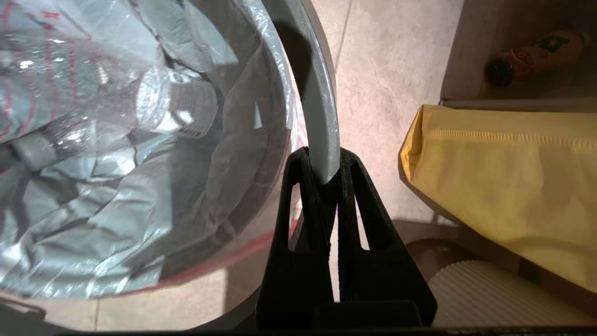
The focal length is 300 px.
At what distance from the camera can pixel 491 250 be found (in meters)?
0.62

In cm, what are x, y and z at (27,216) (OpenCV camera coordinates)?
(-18.8, 3.3, 20.4)

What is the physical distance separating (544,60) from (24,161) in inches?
28.80

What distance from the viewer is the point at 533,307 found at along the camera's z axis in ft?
1.29

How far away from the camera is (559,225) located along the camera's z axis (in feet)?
1.16

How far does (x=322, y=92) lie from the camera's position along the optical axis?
0.345ft

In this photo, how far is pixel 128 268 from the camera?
0.668ft

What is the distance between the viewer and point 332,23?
1.552ft

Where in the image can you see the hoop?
(316, 102)

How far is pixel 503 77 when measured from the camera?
1.770ft

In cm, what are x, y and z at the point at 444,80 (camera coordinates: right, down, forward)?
(26.9, -16.5, 54.7)

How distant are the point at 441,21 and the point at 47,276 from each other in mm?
626

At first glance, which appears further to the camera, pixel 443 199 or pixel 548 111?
pixel 443 199

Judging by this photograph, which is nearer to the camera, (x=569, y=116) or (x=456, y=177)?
(x=569, y=116)

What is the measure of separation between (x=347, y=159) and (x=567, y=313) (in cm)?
46.5

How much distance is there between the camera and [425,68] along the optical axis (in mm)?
532

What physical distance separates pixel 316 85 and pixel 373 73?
1.452ft
